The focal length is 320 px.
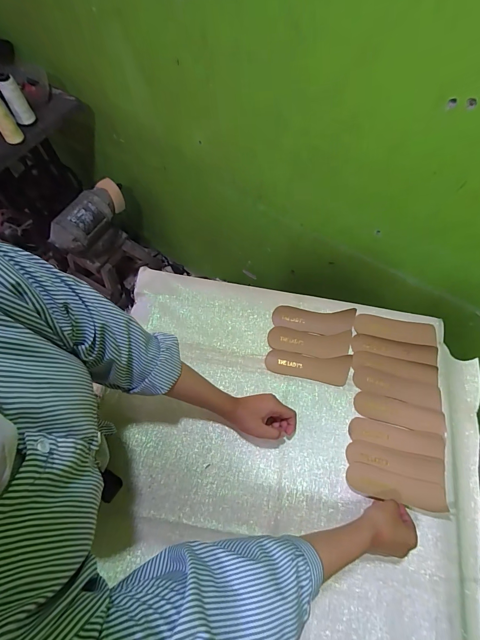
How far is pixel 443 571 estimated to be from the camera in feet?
1.512

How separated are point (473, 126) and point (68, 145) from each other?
1229mm

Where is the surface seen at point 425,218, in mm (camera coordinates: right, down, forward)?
(382, -209, 657)

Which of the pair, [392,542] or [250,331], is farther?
[250,331]

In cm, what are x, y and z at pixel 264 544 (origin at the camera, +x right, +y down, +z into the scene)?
(2.7, 23.9, 34.0)

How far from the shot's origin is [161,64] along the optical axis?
0.730m

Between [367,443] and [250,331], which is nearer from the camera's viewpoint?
[367,443]

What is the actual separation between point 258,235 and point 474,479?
2.588 ft

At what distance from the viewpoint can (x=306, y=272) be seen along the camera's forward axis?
101.3 centimetres

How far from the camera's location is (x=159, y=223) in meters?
1.342

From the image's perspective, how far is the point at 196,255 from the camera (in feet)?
4.550

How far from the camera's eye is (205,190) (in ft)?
3.281

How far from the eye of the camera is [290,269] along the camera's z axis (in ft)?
3.477

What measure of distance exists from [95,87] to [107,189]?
0.937 feet

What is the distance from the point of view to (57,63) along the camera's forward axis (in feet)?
2.992

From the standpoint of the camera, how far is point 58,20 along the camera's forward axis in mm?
796

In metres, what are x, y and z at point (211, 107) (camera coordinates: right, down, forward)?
(-0.067, -0.500, 0.753)

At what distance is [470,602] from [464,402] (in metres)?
0.295

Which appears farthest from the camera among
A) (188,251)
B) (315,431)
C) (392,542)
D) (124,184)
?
(188,251)

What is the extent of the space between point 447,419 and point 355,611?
0.324 metres

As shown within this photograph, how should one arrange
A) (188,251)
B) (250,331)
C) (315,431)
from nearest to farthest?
(315,431) → (250,331) → (188,251)

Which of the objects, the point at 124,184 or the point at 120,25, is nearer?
the point at 120,25

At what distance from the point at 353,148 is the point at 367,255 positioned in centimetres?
26.5
